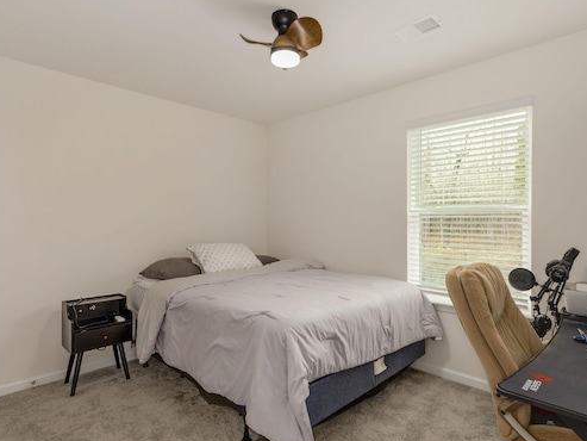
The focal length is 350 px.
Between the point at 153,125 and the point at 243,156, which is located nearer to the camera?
the point at 153,125

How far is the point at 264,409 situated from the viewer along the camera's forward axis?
174 centimetres

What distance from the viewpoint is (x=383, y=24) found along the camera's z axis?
7.21 feet

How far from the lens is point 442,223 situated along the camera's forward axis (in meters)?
2.96

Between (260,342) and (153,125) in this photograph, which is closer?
(260,342)

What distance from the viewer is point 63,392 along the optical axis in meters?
2.69

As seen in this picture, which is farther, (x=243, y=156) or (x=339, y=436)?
(x=243, y=156)

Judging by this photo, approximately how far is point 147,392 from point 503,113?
340 cm

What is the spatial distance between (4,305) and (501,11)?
3972 mm

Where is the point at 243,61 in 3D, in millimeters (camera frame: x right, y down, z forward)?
(-379, -1222, 2755)

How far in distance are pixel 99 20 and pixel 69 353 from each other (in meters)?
2.49

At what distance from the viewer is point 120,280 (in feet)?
10.9

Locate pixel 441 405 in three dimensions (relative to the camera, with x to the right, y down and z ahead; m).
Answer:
(1.03, 1.28, 2.34)

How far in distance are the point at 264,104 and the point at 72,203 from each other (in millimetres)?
2020

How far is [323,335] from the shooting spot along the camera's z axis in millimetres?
1936

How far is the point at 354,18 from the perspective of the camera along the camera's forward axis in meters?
2.15

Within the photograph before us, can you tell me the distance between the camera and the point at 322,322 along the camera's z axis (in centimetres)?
196

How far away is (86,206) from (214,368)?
1.96 m

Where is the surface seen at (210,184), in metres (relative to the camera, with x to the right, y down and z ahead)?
(-0.93, -0.40, 3.98)

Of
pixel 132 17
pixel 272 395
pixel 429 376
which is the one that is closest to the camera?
pixel 272 395

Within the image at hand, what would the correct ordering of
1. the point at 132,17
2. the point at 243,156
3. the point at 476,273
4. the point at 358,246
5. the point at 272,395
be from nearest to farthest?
the point at 476,273 → the point at 272,395 → the point at 132,17 → the point at 358,246 → the point at 243,156

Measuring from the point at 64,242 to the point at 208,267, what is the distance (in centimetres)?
119

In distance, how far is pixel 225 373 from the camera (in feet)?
6.67
